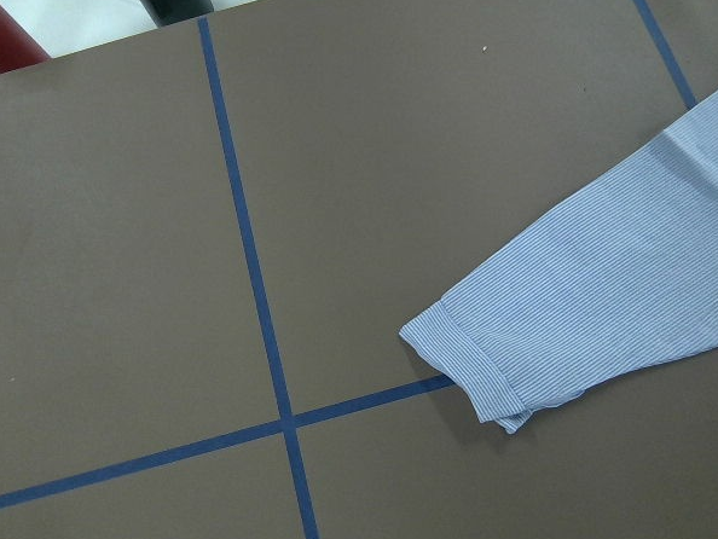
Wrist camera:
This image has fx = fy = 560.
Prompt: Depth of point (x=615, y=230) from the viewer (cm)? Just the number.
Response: 45.7

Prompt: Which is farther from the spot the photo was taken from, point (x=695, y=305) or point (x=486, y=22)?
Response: point (x=486, y=22)

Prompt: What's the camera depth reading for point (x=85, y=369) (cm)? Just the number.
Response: 46.9

